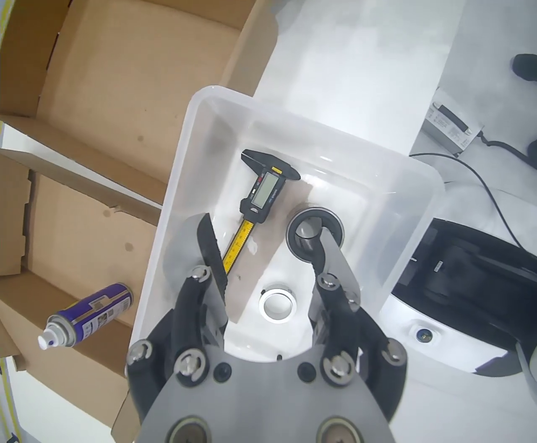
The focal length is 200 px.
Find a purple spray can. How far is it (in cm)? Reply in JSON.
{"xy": [85, 315], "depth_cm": 22.7}
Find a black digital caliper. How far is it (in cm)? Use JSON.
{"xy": [262, 194], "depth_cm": 23.1}
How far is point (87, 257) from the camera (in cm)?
30.0
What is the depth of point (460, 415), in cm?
95.9
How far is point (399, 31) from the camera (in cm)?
19.7
